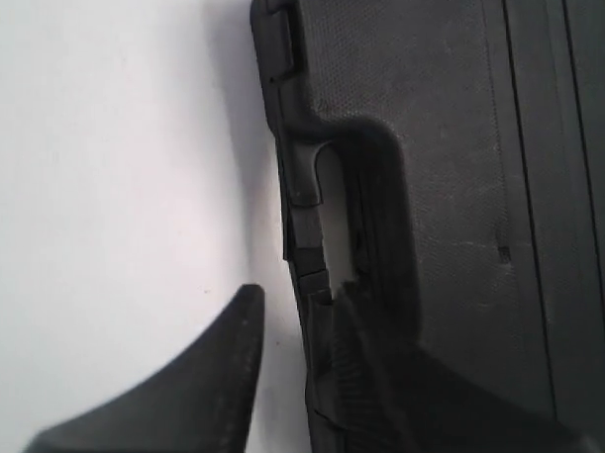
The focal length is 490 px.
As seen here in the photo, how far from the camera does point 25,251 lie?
225 mm

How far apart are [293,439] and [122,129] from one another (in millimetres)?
184

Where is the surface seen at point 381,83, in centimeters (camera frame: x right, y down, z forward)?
(3.5, -6.2, 21.1)

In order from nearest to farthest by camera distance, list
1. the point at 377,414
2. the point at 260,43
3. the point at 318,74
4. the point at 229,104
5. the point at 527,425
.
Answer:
the point at 527,425
the point at 377,414
the point at 318,74
the point at 260,43
the point at 229,104

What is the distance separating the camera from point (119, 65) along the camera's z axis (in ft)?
0.766

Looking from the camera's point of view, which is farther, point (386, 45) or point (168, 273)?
point (168, 273)

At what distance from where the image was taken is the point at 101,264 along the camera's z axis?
0.235 m

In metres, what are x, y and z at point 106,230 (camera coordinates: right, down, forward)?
(-0.094, 0.002, 0.235)

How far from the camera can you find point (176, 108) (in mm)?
242

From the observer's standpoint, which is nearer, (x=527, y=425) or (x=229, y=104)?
(x=527, y=425)

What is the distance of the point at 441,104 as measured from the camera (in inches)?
8.69

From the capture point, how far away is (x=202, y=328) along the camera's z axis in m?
0.092

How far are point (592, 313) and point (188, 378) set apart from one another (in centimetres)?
24.5

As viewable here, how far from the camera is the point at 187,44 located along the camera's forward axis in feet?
0.795

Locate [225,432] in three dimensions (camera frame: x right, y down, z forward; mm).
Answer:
(-14, 37, 90)

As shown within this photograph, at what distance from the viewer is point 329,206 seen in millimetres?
261

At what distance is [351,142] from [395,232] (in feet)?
0.152

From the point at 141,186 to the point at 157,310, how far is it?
0.203 ft

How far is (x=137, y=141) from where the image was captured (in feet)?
0.778

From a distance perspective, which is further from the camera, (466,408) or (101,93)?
(101,93)

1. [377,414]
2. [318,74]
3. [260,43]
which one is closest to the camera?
[377,414]

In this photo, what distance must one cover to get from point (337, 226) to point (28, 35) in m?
0.174

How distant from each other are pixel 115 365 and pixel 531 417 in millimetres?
215
